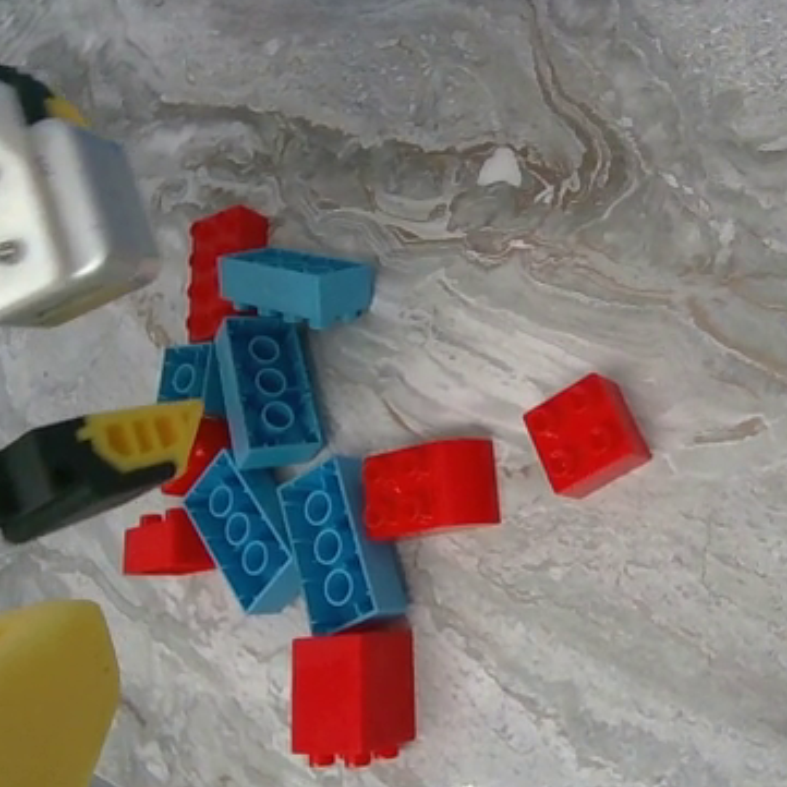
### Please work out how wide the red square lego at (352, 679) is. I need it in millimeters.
~43 mm

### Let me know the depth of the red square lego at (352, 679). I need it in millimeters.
~292 mm

